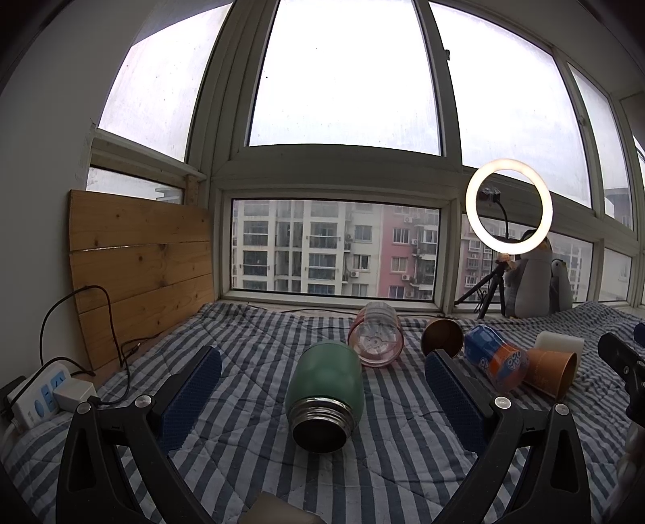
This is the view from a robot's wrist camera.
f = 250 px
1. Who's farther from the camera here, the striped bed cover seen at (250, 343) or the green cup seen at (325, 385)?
the striped bed cover
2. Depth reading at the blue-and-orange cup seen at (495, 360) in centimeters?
approx. 26.5 cm
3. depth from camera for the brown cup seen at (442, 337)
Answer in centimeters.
approx. 37.2 cm
